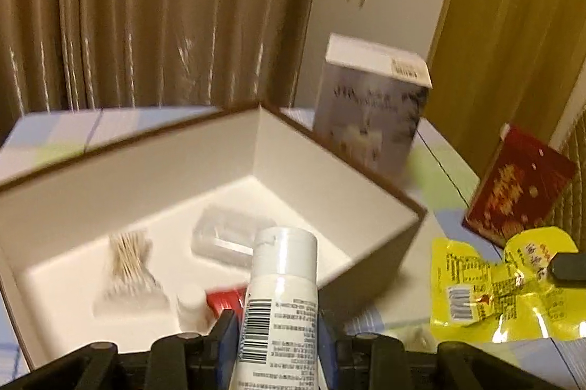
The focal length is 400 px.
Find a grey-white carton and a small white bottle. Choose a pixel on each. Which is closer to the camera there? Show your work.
Grey-white carton: pixel (372, 112), depth ~ 48.5 cm
Small white bottle: pixel (189, 304), depth ~ 33.1 cm
Compare the depths: 33.1 < 48.5
Closer to the camera: small white bottle
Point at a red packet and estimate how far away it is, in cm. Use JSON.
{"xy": [518, 187], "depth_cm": 46.1}
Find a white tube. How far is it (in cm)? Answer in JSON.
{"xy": [279, 304], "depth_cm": 13.4}
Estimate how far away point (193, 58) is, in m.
1.328
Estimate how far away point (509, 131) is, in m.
0.440
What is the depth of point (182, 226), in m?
0.465
